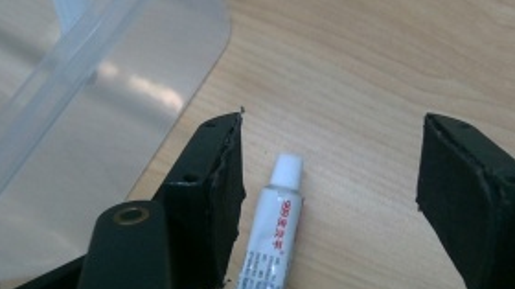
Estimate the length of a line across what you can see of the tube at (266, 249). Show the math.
Physical size ~ 2.0 cm
Endpoints: (249, 244), (291, 256)
Size in pixels = sqrt((291 - 249)**2 + (256 - 244)**2) = 44 px
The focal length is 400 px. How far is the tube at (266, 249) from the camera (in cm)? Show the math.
Depth = focal length * physical size / size in pixels = 400 * 2.0 / 44 = 18.2 cm
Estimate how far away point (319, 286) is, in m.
0.191
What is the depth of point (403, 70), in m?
0.228
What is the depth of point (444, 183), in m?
0.088
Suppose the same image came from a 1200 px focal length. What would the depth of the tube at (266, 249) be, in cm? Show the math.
Depth = focal length * physical size / size in pixels = 1200 * 2.0 / 44 = 54.5 cm
